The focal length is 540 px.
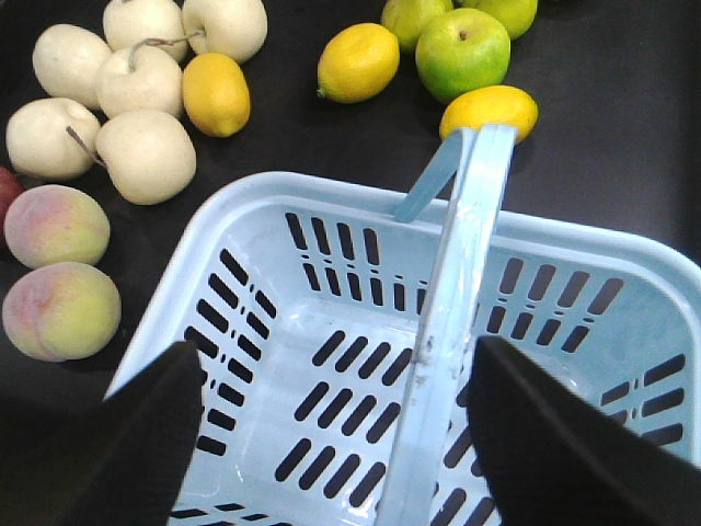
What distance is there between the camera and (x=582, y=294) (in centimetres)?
30.0

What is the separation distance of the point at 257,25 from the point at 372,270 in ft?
1.020

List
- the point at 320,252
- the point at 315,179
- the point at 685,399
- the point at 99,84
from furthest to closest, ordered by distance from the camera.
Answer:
the point at 99,84, the point at 320,252, the point at 315,179, the point at 685,399

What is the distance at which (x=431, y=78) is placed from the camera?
47.9cm

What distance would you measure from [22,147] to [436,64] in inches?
14.55

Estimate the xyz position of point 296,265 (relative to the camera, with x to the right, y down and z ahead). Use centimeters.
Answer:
(-3.0, 1.7, 38.5)

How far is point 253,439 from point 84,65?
0.380m

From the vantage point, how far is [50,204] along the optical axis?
445mm

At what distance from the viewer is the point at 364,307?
42.0 centimetres

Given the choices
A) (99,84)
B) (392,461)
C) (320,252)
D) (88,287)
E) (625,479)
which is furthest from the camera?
(99,84)

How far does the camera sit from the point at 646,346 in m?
0.287

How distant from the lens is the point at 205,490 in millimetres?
342

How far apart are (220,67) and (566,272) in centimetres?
36.1

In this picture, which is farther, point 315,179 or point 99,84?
point 99,84

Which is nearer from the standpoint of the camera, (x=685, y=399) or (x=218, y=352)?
(x=685, y=399)

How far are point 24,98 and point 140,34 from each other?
17.1 cm

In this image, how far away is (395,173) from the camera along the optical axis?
488 millimetres

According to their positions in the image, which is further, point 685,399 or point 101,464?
point 685,399

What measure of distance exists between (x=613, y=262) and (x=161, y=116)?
1.219 feet

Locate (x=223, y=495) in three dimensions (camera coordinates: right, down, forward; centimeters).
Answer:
(-7.6, 16.9, 36.5)

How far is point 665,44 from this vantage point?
0.514 metres

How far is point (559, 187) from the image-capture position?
0.457 m

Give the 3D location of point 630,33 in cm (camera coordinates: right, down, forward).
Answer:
(28.2, -20.1, 52.6)
